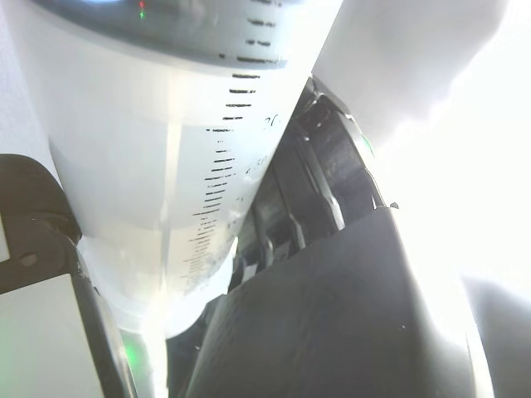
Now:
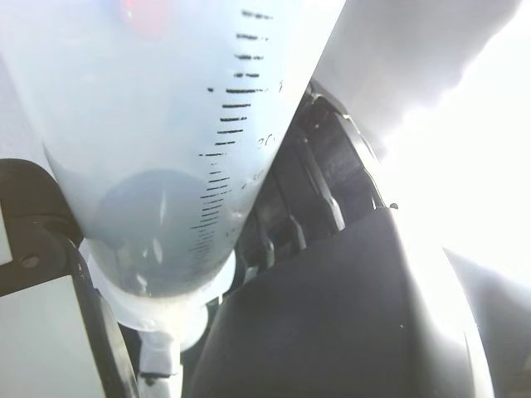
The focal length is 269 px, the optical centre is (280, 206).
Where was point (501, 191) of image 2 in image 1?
[496, 200]
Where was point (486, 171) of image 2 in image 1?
[480, 179]
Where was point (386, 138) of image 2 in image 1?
[381, 149]
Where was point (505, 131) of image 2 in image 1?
[497, 140]
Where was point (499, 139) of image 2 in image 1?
[491, 148]
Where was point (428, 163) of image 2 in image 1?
[423, 173]
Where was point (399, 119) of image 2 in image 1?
[393, 130]
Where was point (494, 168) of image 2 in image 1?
[487, 177]
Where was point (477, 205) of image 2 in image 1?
[473, 214]
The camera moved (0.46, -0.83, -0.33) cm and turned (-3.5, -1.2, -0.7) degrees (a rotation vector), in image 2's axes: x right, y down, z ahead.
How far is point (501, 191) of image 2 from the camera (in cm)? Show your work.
In image 1: (496, 200)
Lens distortion: small
With the camera's turn undone = (496, 200) rotated by (3.5, 1.2, 0.7) degrees = (506, 186)
Shift in x = 506 - 501 = 5 px, too small to triangulate
Depth by eye ≈ 42.2 cm
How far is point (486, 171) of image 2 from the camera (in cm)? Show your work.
In image 1: (480, 179)
Lens distortion: small
With the camera's turn undone = (480, 179) rotated by (3.5, 1.2, 0.7) degrees = (491, 164)
Shift in y = 164 - 171 = -7 px, too small to triangulate
Depth by eye ≈ 40.5 cm
